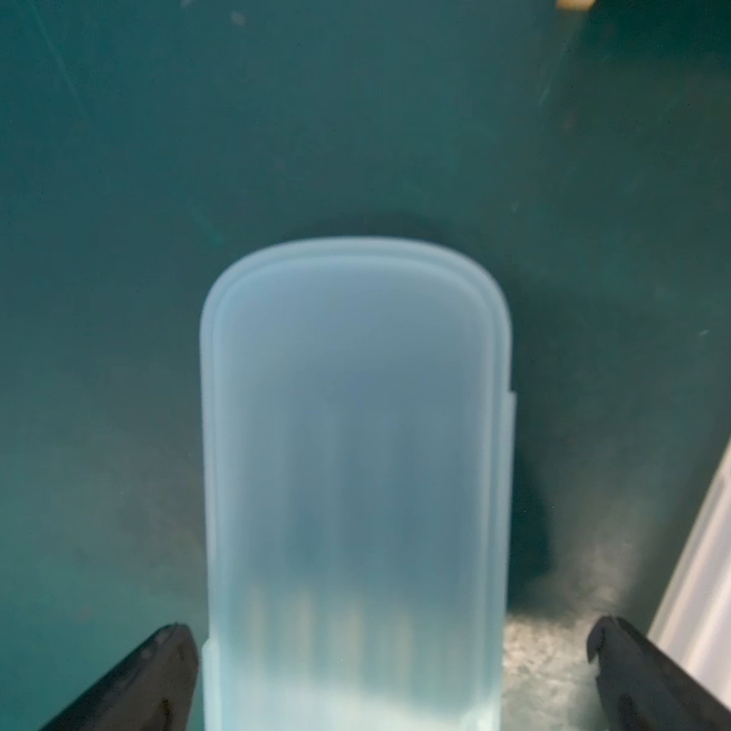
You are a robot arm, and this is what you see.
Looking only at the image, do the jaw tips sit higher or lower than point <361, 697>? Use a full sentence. In the image, the jaw tips appear higher than point <361, 697>.
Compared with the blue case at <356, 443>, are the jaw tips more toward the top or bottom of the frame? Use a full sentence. The jaw tips are nearer the bottom of the frame than the blue case at <356, 443>.
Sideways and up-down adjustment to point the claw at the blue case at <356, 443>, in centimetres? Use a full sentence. To line the gripper up with the blue case at <356, 443>, it should move 1.1 cm left and 2.5 cm up.
